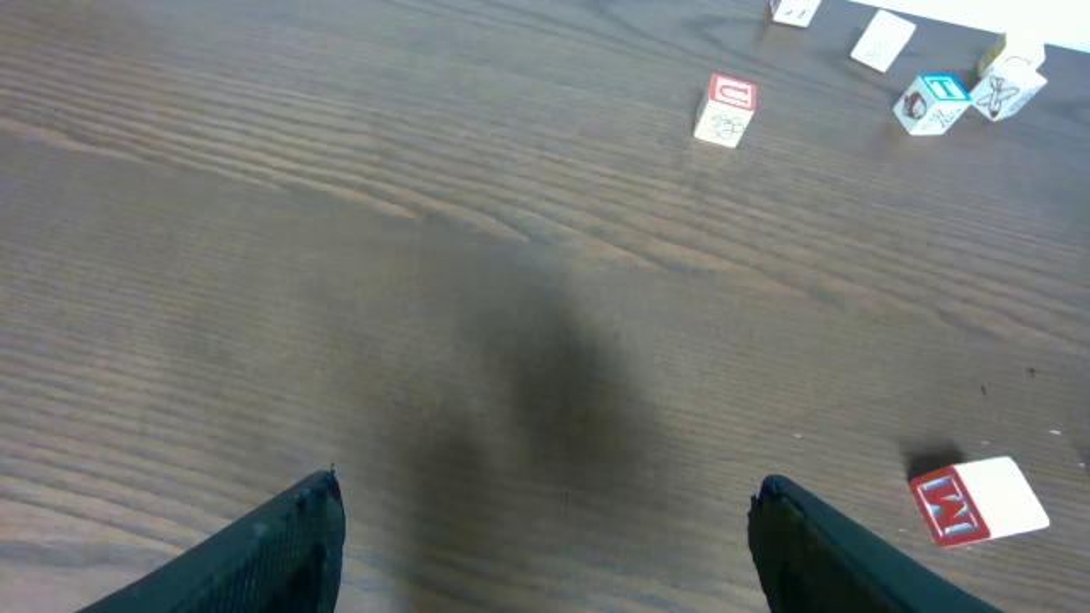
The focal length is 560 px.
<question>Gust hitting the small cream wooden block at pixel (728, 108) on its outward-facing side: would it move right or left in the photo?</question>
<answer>left</answer>
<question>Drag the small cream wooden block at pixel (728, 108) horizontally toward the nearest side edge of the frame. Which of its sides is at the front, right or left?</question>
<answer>right</answer>
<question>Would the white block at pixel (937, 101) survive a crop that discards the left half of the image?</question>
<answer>yes</answer>
